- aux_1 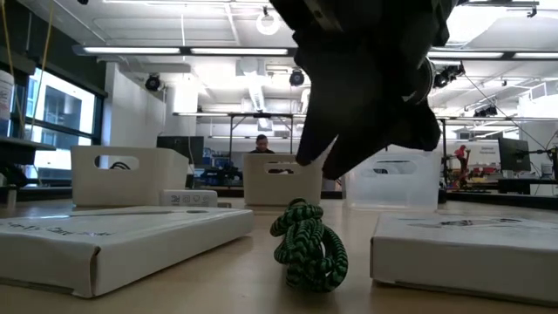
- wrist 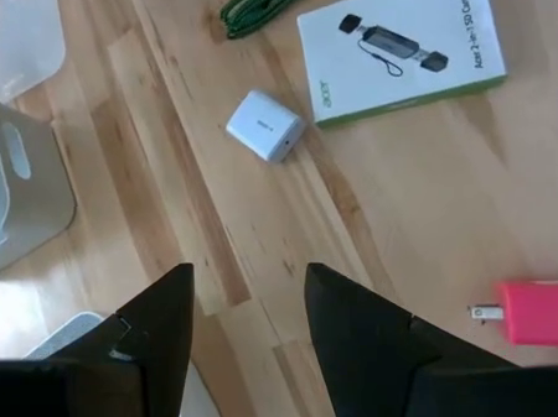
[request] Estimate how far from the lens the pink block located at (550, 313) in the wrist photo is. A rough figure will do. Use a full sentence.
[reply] The distance from the camera to the pink block located at (550, 313) in the wrist photo is 21 cm.
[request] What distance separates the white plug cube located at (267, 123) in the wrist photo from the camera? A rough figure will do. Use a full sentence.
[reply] Looking through the camera, the white plug cube located at (267, 123) in the wrist photo is about 29 cm away.
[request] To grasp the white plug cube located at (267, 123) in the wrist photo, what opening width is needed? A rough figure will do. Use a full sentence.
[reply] Side to side, the width of the white plug cube located at (267, 123) in the wrist photo is about 5 cm.
